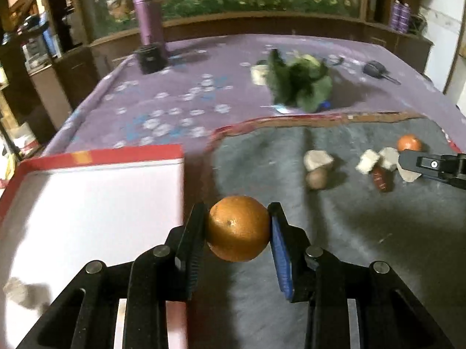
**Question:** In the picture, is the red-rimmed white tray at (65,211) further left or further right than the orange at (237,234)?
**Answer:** left

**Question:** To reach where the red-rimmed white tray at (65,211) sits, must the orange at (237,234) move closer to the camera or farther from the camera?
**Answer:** farther

